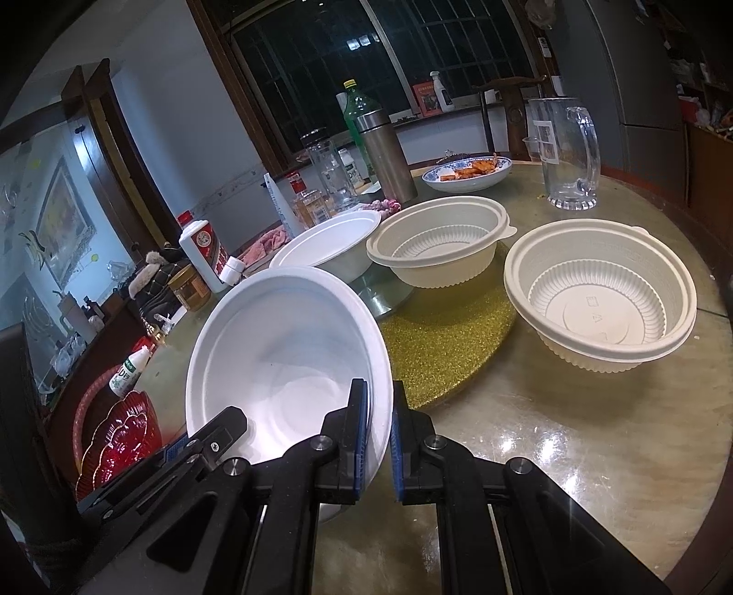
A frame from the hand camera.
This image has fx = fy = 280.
From the viewpoint of this photo, the point at (134, 316) is 107.5 centimeters away.
Measured from the camera, the point at (229, 223) is 169.9 centimeters away.
The point at (596, 344) sits 10.4 centimeters from the camera.
The point at (561, 213) and the point at (596, 344) sit about 34.2 centimeters from each other.
In camera coordinates, the point at (581, 396) has a depth of 16.1 centimeters.
Taking depth into account, the point at (166, 299) and the point at (229, 223) are 131.6 centimeters apart.
The range from the camera to the point at (166, 299) is 60.9 centimeters.
